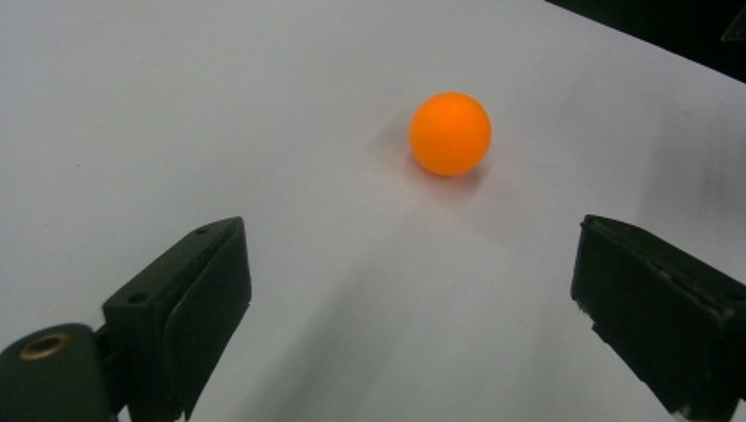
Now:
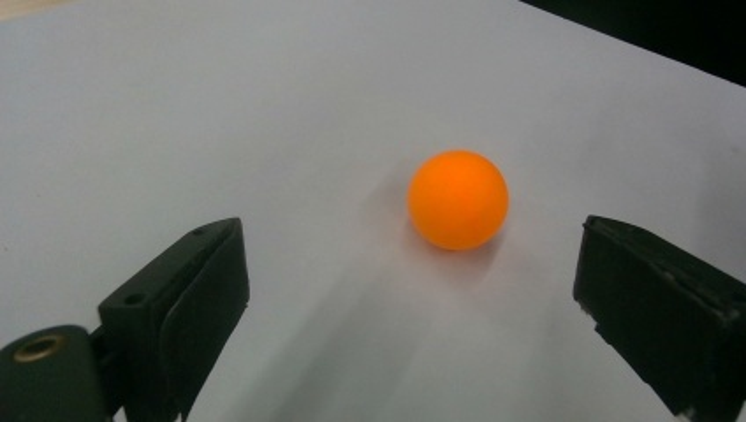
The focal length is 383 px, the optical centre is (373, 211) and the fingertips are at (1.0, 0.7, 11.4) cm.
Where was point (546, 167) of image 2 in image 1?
[527, 119]
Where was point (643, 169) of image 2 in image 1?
[608, 125]
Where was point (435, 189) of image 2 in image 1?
[432, 121]
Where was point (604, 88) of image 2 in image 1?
[579, 60]
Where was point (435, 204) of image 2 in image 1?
[432, 134]
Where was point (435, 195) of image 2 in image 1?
[432, 126]
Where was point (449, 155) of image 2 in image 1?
[444, 96]
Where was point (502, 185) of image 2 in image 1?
[487, 122]
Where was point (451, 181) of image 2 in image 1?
[445, 115]
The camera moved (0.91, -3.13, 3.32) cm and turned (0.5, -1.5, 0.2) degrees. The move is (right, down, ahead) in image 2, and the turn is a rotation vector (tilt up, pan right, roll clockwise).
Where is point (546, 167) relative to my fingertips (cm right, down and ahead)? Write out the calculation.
Match in image 1: (527, 119)
Lens distortion: small
Without the rotation = (527, 119) rotated by (-0.5, 1.5, -0.2) degrees = (538, 121)
Shift in y = 121 - 167 = -46 px
Pixels from centre = 121 - 211 = -90 px
Depth = (focal length · move down - pixels from centre · move ahead) / shift = (383 · (-3.13) - (-90) · 3.32) / (-46) = (-1198.79 - (-298.8)) / (-46) = -899.99 / (-46) = 19.6 cm
Right of the camera = (x - centre x) · depth / focal length = (546 - 373) · 19.6 / 383 = 8.9 cm
Down from the camera = (y - centre y) · depth / focal length = (167 - 211) · 19.6 / 383 = -2.3 cm
Offset = (right, down, depth) - fingertips = (8.9, -2.3, 19.6) - (1.0, 0.7, 11.4) = (7.9, -3.0, 8.2) cm
Between the fingers? no
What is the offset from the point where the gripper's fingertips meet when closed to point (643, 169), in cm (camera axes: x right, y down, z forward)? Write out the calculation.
Match in image 1: (608, 125)
Lens distortion: small
Without the rotation = (608, 125) rotated by (-0.5, 1.5, -0.2) degrees = (621, 126)
Shift in y = 126 - 169 = -43 px
Pixels from centre = 126 - 211 = -85 px
Depth = (focal length · move down - pixels from centre · move ahead) / shift = (383 · (-3.13) - (-85) · 3.32) / (-43) = (-1198.79 - (-282.2)) / (-43) = -916.59 / (-43) = 21.3 cm
Right of the camera ≈ 15.2 cm
Down from the camera ≈ -2.3 cm
Offset = (right, down, depth) - fingertips = (15.2, -2.3, 21.3) - (1.0, 0.7, 11.4) = (14.2, -3.0, 9.9) cm
Between the fingers? no
